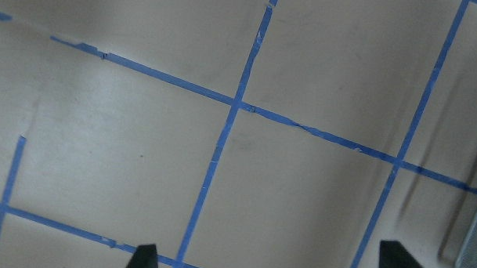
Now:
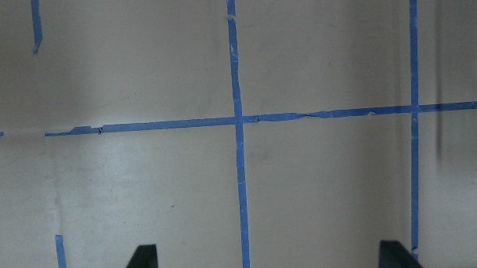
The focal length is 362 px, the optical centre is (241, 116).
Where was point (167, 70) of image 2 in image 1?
[191, 28]
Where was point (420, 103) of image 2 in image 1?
[405, 159]
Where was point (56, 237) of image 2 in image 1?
[20, 137]
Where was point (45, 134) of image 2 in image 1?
[51, 37]
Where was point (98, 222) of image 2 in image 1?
[65, 140]
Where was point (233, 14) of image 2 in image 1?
[273, 4]
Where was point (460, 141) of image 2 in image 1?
[426, 209]
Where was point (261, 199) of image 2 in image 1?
[226, 184]
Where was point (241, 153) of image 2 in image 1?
[226, 134]
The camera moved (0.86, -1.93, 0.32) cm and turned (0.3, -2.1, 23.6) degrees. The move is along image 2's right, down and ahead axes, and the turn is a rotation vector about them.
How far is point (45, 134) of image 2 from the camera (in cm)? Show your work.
Same point in image 1: (51, 37)
Lens distortion: small
Without the rotation = (51, 37) rotated by (-0.3, 2.1, -23.6) degrees = (52, 119)
Parallax in y = 119 - 134 = -15 px
Pixels from centre = 119 - 116 = 3 px
Depth = (focal length · move down - pixels from centre · move ahead) / parallax = (362 · (-1.93) - 3 · 0.32) / (-15) = (-698.66 - 0.96) / (-15) = -699.62 / (-15) = 46.6 cm
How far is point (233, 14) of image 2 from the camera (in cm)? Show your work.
Same point in image 1: (273, 4)
Lens distortion: small
Without the rotation = (273, 4) rotated by (-0.3, 2.1, -23.6) degrees = (239, 0)
Parallax in y = 0 - 14 = -14 px
Pixels from centre = 0 - 116 = -116 px
Depth = (focal length · move down - pixels from centre · move ahead) / parallax = (362 · (-1.93) - (-116) · 0.32) / (-14) = (-698.66 - (-37.12)) / (-14) = -661.54 / (-14) = 47.3 cm
